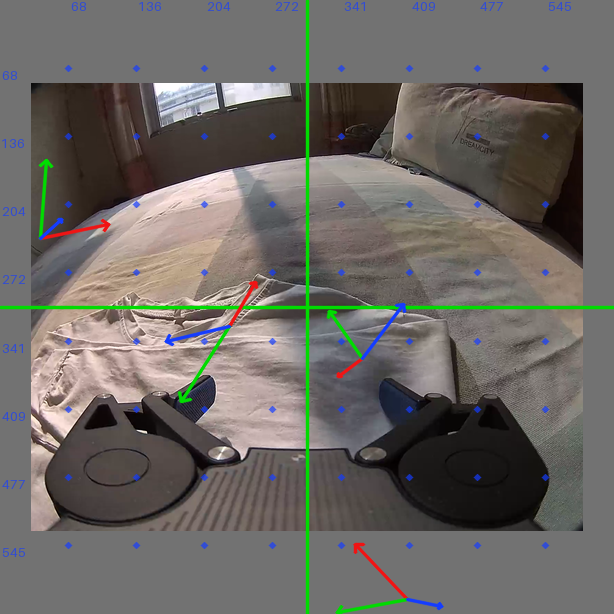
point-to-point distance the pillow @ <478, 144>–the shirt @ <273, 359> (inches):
25.4
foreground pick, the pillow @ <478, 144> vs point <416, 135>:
pillow @ <478, 144>
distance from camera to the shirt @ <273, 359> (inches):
8.8
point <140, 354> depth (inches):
9.7
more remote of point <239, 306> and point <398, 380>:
point <239, 306>
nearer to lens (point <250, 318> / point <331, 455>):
point <331, 455>
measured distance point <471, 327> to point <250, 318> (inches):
9.3
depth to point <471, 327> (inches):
9.0
